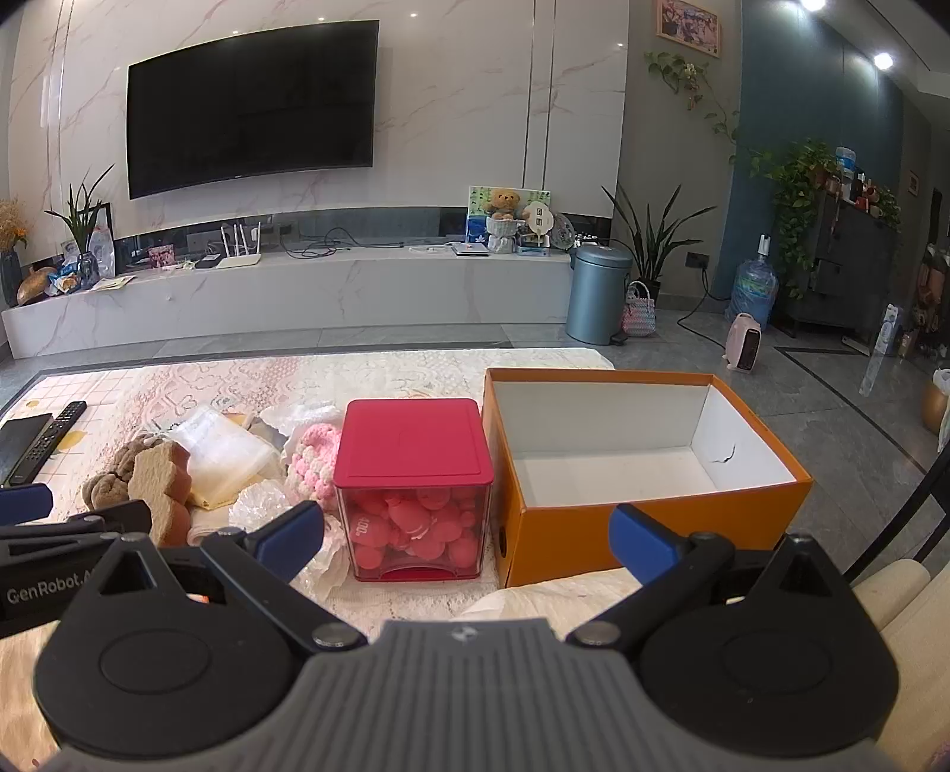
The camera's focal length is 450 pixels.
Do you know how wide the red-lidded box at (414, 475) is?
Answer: 11.2 cm
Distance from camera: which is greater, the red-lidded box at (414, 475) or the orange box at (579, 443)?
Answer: the orange box
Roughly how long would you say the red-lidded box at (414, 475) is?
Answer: 16.0 cm
